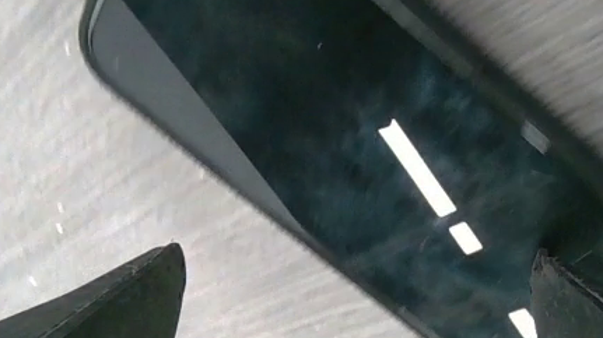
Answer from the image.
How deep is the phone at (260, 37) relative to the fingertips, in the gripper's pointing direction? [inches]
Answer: 1.6 inches
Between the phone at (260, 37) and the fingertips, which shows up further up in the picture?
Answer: the phone at (260, 37)
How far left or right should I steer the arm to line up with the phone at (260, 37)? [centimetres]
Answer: 2.2 centimetres left
